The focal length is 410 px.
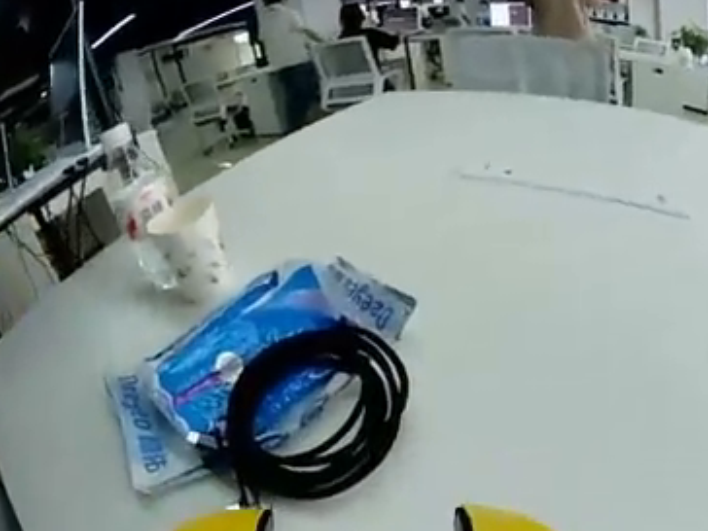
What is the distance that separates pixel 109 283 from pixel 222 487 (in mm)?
367

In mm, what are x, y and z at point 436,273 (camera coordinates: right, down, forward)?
(69, 6, 338)

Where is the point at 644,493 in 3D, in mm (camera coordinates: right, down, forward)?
(151, 109, 146)

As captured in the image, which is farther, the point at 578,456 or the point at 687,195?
the point at 687,195

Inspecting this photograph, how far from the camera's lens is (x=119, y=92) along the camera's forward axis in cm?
440.2

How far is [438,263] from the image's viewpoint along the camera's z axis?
1.150ft

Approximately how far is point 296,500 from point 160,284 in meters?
0.299

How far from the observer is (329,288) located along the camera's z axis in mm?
286

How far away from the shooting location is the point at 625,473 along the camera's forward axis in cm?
15.9

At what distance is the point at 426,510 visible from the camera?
172 mm

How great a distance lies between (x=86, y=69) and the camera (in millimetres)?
489

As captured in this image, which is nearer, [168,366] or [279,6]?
[168,366]

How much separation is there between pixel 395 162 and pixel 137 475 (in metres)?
0.514

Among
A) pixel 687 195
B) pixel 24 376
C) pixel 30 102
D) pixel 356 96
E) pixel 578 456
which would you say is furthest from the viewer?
pixel 30 102

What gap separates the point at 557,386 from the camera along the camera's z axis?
0.218 metres

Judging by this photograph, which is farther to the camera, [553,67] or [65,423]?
[553,67]

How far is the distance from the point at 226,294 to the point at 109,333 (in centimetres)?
13.4

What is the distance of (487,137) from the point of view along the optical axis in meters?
0.640

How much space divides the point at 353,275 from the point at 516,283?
0.129 meters

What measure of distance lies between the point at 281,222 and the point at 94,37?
5796 mm

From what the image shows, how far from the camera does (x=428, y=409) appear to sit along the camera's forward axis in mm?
225

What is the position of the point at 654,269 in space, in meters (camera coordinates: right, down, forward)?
(0.262, -0.007, 0.290)

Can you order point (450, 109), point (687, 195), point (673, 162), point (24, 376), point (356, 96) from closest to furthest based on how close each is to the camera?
point (24, 376) < point (687, 195) < point (673, 162) < point (450, 109) < point (356, 96)
